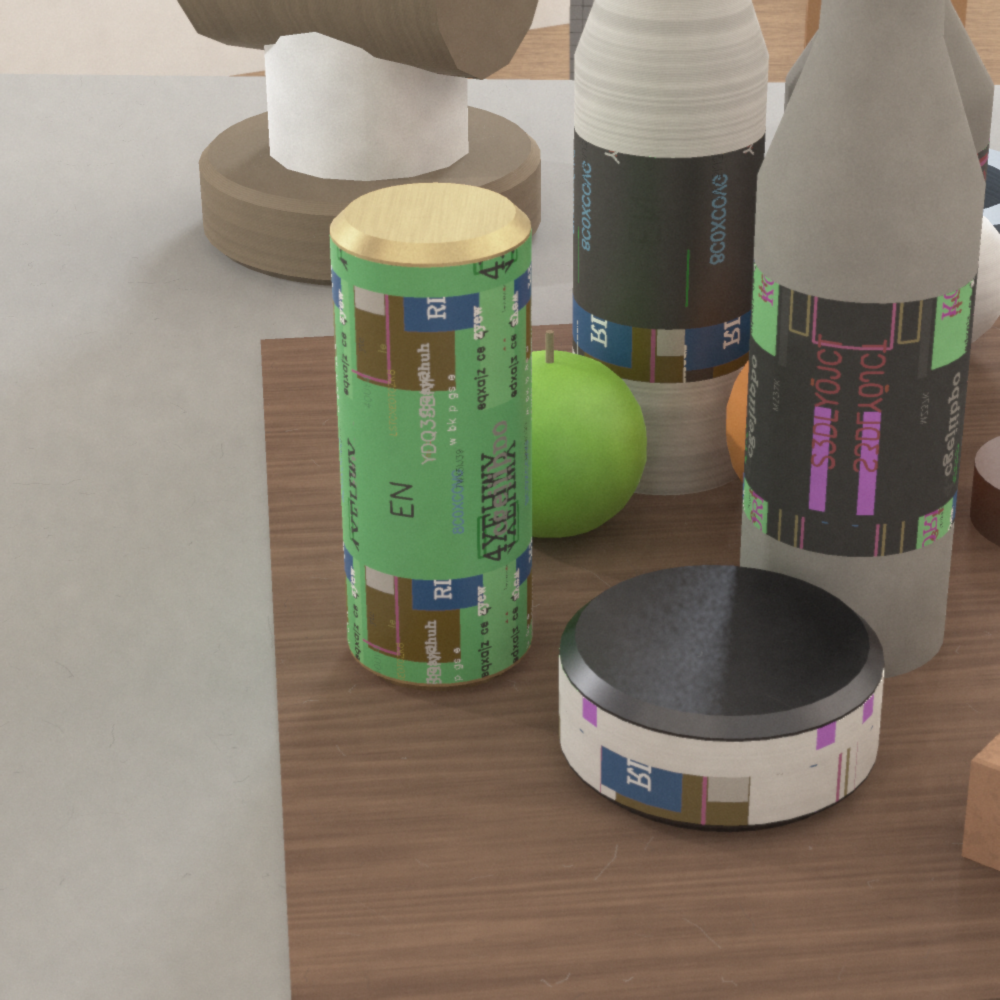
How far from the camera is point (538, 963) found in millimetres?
548

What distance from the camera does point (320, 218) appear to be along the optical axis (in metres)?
0.906

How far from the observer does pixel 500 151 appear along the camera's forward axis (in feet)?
3.142

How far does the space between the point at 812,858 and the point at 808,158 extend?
178 mm

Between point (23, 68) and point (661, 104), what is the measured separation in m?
3.350

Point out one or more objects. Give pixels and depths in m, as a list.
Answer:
- can [720,697]: 0.585 m

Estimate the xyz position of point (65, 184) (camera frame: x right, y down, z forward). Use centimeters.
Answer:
(-19.2, -13.9, 103.0)

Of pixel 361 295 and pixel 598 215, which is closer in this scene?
pixel 361 295

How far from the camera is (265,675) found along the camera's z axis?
26.16 inches

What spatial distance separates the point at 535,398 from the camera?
2.309 feet

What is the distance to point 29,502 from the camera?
2.494ft

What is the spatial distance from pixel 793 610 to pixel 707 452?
0.140 meters

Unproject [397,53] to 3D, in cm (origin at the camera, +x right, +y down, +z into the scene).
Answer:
(-3.9, -17.2, 89.7)

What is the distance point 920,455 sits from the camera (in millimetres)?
629

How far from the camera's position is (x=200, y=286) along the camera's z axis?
923 mm

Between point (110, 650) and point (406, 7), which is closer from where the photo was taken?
point (110, 650)

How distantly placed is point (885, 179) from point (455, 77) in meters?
0.369

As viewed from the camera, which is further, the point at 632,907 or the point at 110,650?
the point at 110,650
